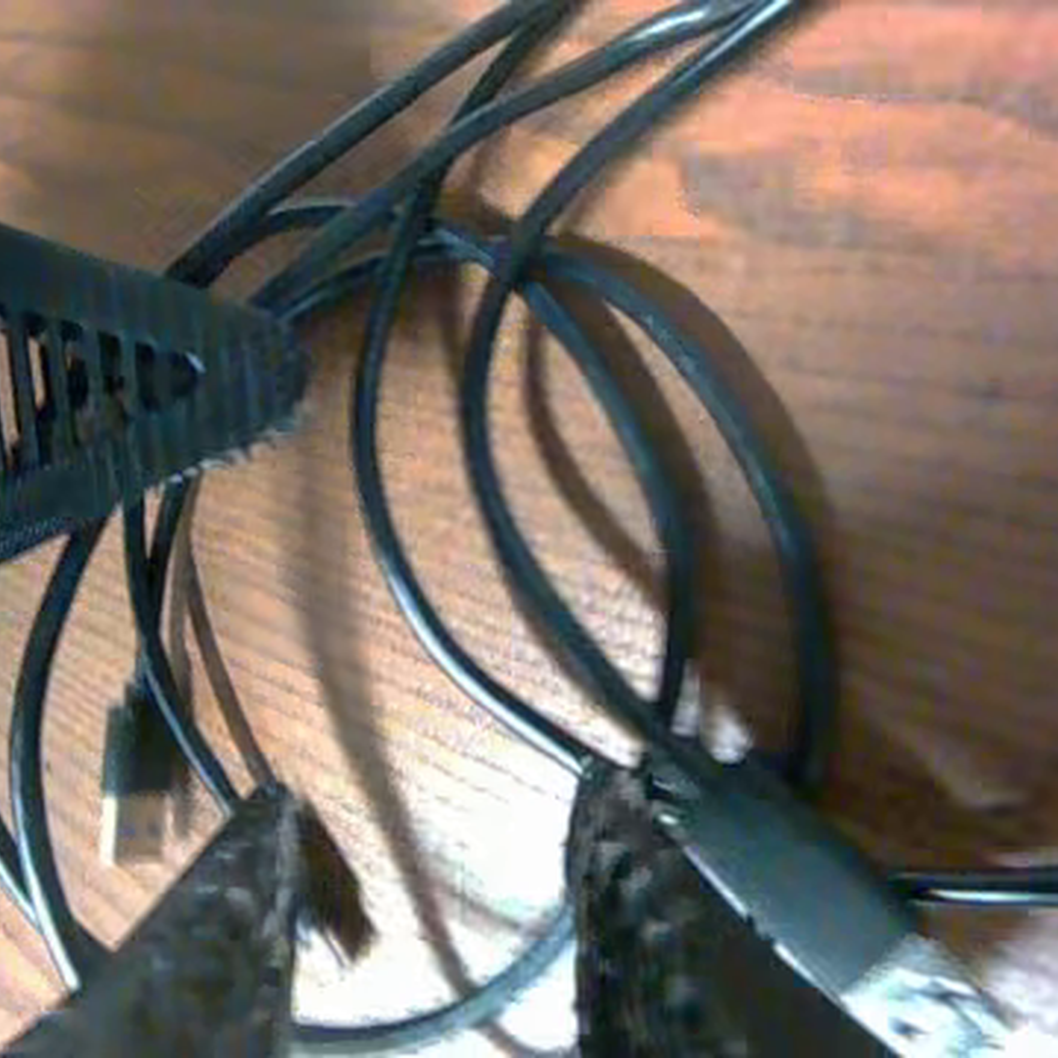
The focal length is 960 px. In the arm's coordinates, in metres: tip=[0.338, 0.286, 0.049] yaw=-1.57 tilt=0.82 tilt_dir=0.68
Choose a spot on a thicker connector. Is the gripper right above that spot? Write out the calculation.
Thicker connector: at (803, 880)
Where the gripper would land: (622, 816)
Gap right in the image ≈ 0.027 m
Gap up in the image ≈ -0.005 m
Image right, in the arm's axes = (cos(yaw), sin(yaw)) = (cos(-1.57), sin(-1.57)) = (0.001, -1.000)
Image up, in the arm's axes = (-sin(yaw), cos(yaw)) = (1.000, 0.001)
Move = gap right · image right + gap up · image up = 0.027 · (0.001, -1.000) + (-0.005) · (1.000, 0.001) = (-0.005, -0.027) m
Goal = tip + move = (0.338, 0.286) + (-0.005, -0.027) = (0.333, 0.259) m
Distance to move = √((-0.005)² + (-0.027)²) = 0.027 m
Lined up (within 0.02 m)? 0.027 ≥ 0.02, so no
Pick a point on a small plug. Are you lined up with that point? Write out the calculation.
Small plug: at (139, 780)
Where the gripper would land: (622, 816)
Gap right in the image ≈ -0.103 m
Gap up in the image ≈ 0.000 m
Image right, in the arm's axes = (cos(yaw), sin(yaw)) = (cos(-1.57), sin(-1.57)) = (0.001, -1.000)
Image up, in the arm's axes = (-sin(yaw), cos(yaw)) = (1.000, 0.001)
Move = gap right · image right + gap up · image up = -0.103 · (0.001, -1.000) + 0.000 · (1.000, 0.001) = (0.000, 0.103) m
Goal = tip + move = (0.338, 0.286) + (0.000, 0.103) = (0.338, 0.389) m
Distance to move = √(0.000² + 0.103²) = 0.103 m
Lined up (within 0.02 m)? 0.103 ≥ 0.02, so no
